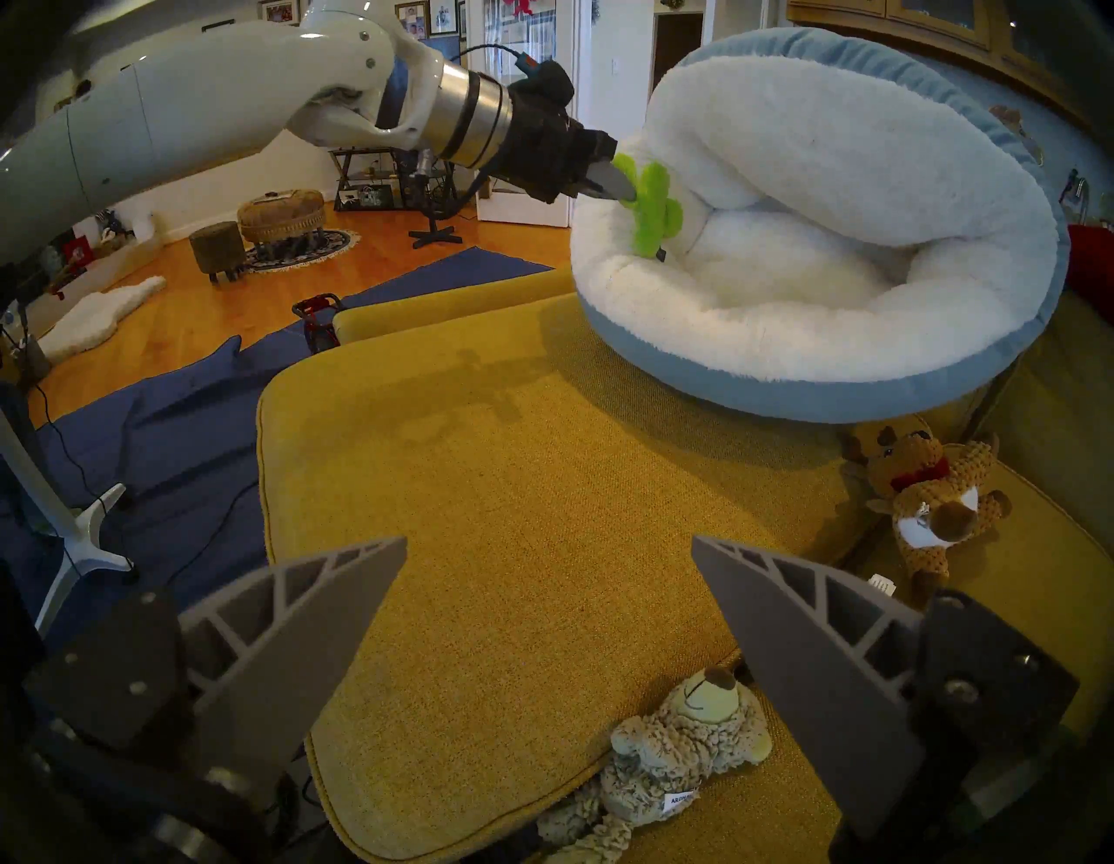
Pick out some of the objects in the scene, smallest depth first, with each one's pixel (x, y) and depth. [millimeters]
beige teddy bear: [710, 723]; 215 mm
brown reindeer plush toy: [935, 502]; 258 mm
yellow sofa: [549, 494]; 345 mm
white and blue pet bed: [859, 238]; 376 mm
blue rug: [181, 442]; 1362 mm
brown woven ottoman: [218, 248]; 2446 mm
brown woven ottoman: [269, 221]; 2655 mm
round patterned rug: [317, 246]; 3047 mm
picture frame: [444, 18]; 3324 mm
picture frame: [379, 197]; 3909 mm
picture frame: [347, 199]; 3919 mm

